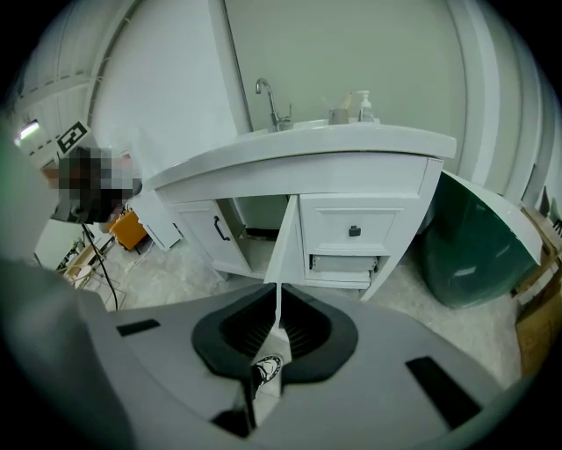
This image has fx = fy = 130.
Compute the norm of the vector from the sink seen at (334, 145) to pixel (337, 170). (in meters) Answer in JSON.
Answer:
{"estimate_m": 0.054}
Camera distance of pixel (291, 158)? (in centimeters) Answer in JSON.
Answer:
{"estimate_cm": 26.8}
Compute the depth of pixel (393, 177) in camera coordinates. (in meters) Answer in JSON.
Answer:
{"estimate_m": 0.230}
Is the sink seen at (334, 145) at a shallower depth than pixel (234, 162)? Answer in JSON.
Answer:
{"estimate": true}
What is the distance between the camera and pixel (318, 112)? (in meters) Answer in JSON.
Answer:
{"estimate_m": 0.627}
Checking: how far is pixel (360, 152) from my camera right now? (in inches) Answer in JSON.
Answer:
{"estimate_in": 8.7}
